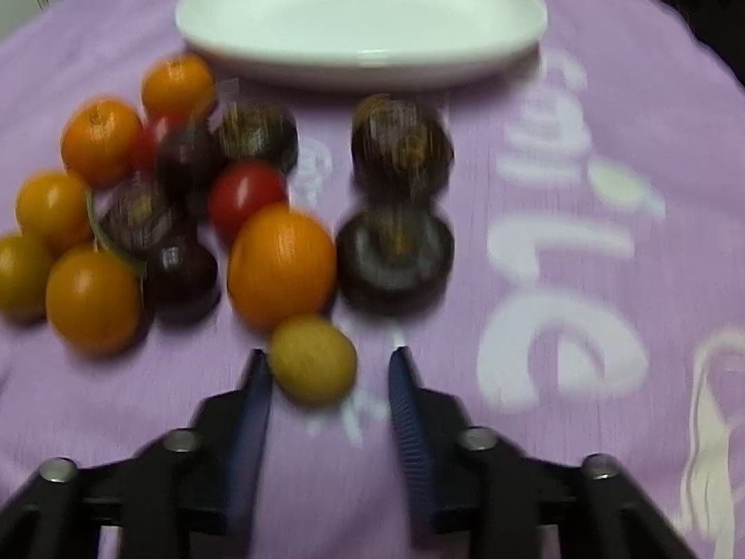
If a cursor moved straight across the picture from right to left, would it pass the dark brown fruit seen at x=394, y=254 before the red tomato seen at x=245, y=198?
Yes
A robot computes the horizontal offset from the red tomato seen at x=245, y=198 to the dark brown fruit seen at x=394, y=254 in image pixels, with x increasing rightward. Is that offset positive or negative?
Positive
